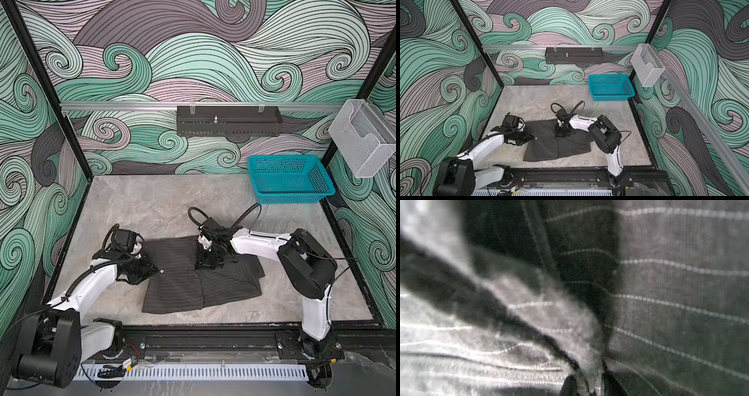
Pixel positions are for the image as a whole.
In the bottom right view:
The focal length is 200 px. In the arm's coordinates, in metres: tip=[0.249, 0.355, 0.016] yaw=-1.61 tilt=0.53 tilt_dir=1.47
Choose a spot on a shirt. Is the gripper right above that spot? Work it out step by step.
Shirt: pixel (727, 252)
Where the gripper would land: (584, 386)
Gap right in the image ≈ 0.039 m
Gap up in the image ≈ 0.069 m
Image right, in the arm's axes = (cos(yaw), sin(yaw)) = (cos(-1.61), sin(-1.61)) = (-0.039, -0.999)
Image up, in the arm's axes = (-sin(yaw), cos(yaw)) = (0.999, -0.039)
Move = gap right × image right + gap up × image up = 0.039 × (-0.039, -0.999) + 0.069 × (0.999, -0.039) = (0.067, -0.042) m
New position = tip + move = (0.249, 0.355) + (0.067, -0.042) = (0.316, 0.313) m
Distance to move = √(0.067² + (-0.042)²) = 0.079 m
Lined up (within 0.02 m)? 0.079 ≥ 0.02, so no
